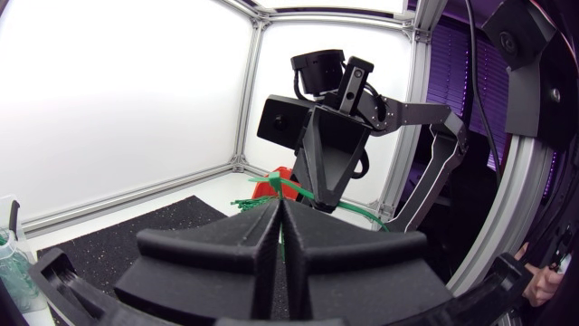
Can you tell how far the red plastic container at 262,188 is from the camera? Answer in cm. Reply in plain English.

Seen from the camera, the red plastic container at 262,188 lies at a depth of 65.9 centimetres.

